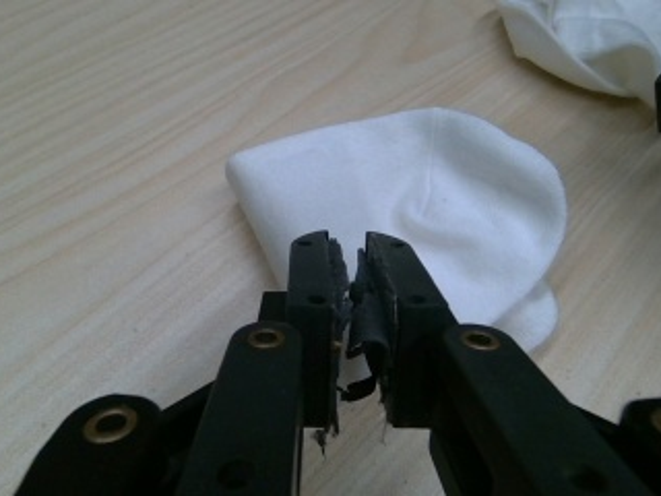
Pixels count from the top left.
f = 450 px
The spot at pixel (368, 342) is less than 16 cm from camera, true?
yes
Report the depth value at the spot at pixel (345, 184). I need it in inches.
Roughly 5.6 in.
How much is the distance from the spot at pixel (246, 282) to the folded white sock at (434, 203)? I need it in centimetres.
About 6.4 cm, straight-line.
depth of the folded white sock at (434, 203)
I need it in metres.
Depth: 0.143 m.
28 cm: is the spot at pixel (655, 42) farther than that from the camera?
no
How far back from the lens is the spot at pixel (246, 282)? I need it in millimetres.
I'd estimate 141 mm.
